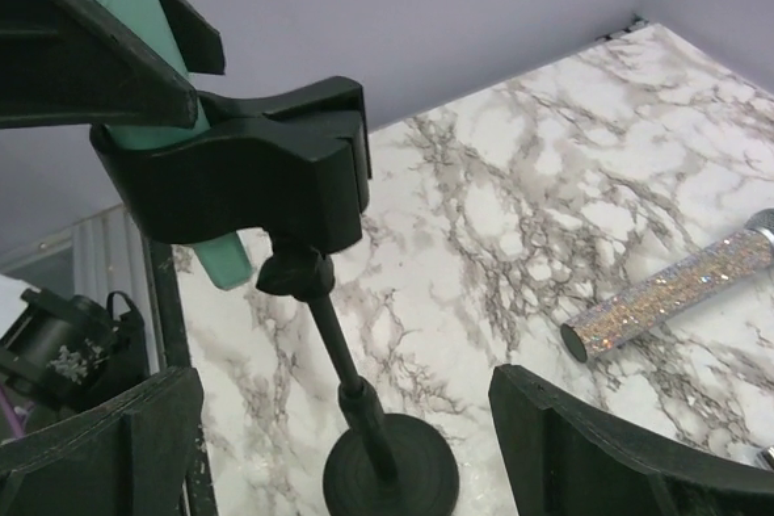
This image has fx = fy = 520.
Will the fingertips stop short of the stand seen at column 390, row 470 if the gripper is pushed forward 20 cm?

nope

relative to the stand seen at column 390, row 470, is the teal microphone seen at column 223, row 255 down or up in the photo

up

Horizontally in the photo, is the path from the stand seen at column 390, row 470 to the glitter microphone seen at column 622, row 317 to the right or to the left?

right

